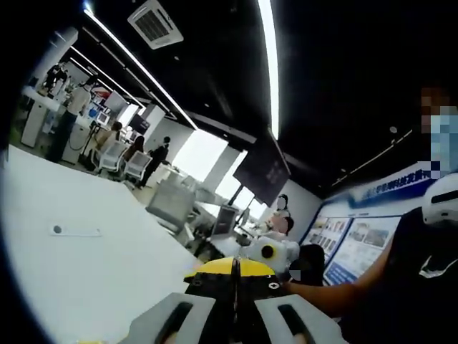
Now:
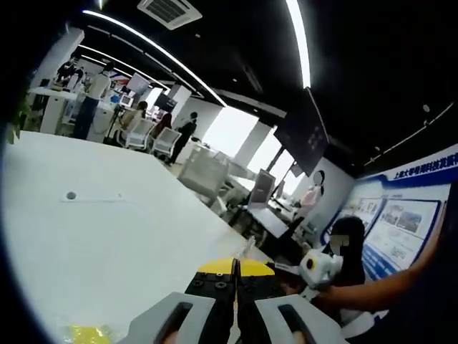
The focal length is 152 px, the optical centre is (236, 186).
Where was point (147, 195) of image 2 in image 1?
[121, 229]
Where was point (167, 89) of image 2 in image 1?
[143, 108]
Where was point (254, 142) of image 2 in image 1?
[223, 166]
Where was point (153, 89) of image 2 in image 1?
[129, 105]
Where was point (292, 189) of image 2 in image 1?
[258, 214]
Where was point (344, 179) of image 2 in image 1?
[312, 200]
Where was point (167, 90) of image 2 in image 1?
[142, 109]
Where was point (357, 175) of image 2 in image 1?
[324, 196]
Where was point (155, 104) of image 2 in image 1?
[129, 124]
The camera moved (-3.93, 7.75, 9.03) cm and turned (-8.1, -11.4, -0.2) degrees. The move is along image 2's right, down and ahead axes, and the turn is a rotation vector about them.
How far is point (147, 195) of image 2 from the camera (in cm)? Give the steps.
Match in image 1: (121, 229)
Lens distortion: too large to triangulate
Depth: about 58.0 cm
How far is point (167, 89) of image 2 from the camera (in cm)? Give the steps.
Match in image 1: (143, 108)
Lens distortion: too large to triangulate
Depth: about 508.5 cm
